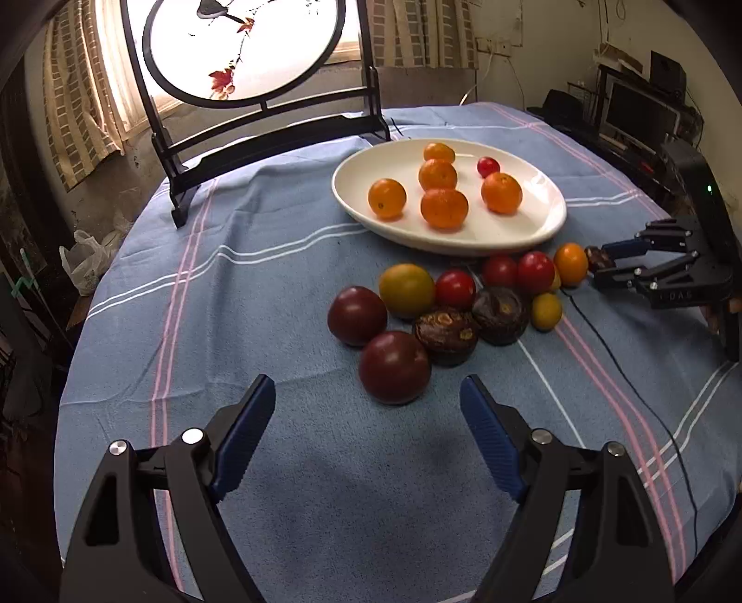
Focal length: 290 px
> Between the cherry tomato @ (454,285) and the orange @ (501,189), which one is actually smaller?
the cherry tomato
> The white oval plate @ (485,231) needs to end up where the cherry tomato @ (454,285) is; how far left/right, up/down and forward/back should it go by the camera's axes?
2.1 inches to the left, 2.3 inches down and 2.3 inches back
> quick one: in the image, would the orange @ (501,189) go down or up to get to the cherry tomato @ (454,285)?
down
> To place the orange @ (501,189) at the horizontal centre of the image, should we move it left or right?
left
